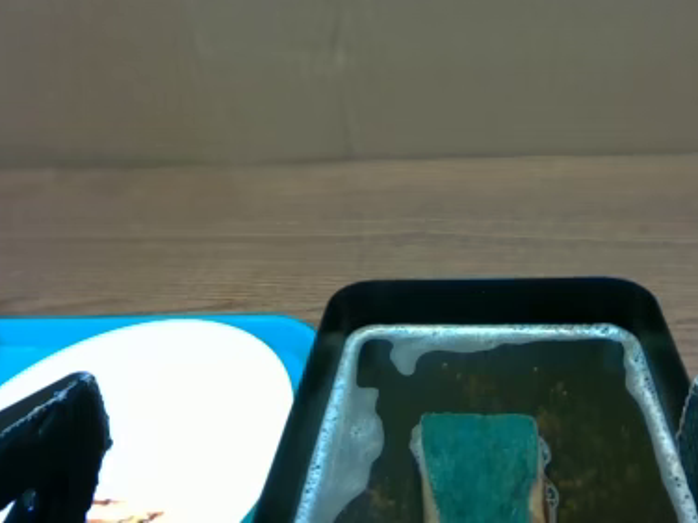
the teal tray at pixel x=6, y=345 forward separation from fingertips along the gripper's pointing direction (inches): 10
lateral move to align with the teal tray (inches): 10 to the left
